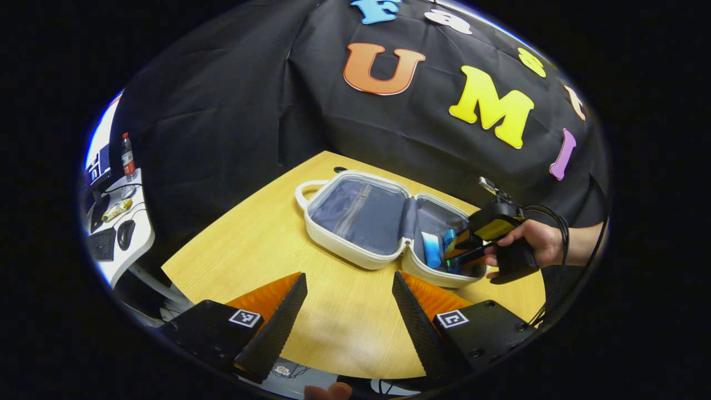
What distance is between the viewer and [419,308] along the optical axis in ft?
0.269

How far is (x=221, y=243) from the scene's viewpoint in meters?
0.259

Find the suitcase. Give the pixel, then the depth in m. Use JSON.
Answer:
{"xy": [384, 234], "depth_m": 0.335}

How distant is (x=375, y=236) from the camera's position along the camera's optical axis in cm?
32.4

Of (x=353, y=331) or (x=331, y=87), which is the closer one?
(x=353, y=331)

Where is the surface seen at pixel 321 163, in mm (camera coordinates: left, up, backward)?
(120, 158, -622)

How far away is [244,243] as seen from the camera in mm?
280

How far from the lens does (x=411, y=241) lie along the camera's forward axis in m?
0.305

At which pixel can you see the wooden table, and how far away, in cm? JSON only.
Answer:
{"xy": [250, 244], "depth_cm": 28.2}

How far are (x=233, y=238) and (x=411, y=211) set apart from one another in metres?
0.386

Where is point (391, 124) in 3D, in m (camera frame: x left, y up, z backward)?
(-0.137, 0.326, -0.585)

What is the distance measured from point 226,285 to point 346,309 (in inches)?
7.97

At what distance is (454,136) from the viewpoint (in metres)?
0.535

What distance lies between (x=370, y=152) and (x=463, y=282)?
59.6 centimetres

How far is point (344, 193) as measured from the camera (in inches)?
16.67

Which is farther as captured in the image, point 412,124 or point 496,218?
point 412,124

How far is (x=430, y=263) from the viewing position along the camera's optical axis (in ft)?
1.092

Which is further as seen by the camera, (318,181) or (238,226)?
(318,181)

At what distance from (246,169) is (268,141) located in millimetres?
167
